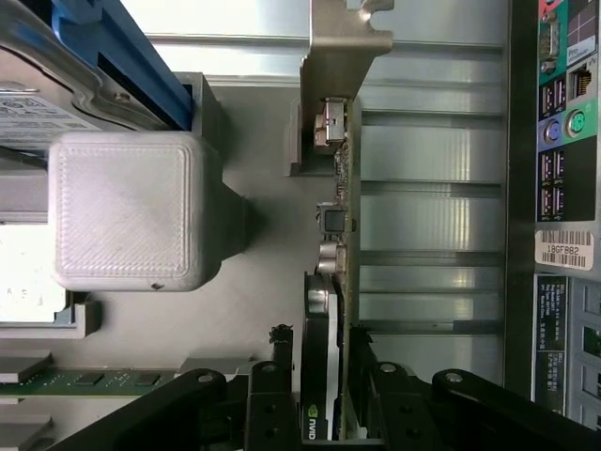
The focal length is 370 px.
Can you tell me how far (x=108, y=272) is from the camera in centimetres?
6.3

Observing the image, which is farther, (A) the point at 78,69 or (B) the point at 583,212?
(B) the point at 583,212

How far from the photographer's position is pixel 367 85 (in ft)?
0.689

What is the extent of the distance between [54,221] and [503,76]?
0.741 feet

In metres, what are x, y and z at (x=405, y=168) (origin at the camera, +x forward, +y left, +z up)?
(0.210, -0.060, 0.035)

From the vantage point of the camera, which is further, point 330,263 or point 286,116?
point 286,116

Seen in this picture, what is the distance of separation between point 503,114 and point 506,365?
13.7cm

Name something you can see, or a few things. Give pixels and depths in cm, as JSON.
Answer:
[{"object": "grey printed block", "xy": [122, 211], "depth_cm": 6.3}, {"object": "gpu", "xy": [318, 296], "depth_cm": 13.3}, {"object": "silver end bracket", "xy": [343, 48], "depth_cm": 8.5}, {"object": "green RAM stick", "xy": [94, 381], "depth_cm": 18.5}]

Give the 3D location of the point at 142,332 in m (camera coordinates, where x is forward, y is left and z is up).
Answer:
(0.202, 0.086, -0.056)

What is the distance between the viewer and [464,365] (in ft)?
0.693

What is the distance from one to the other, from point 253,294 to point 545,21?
0.208 meters

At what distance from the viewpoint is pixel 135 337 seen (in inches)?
7.96

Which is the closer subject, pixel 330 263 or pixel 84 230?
pixel 84 230

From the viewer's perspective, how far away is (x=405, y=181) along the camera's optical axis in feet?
0.691

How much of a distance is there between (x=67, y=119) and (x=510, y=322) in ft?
0.733

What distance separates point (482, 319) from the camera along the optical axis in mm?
211

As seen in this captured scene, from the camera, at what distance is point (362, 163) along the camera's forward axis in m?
0.210

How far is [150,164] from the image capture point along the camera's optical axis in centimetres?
6.3
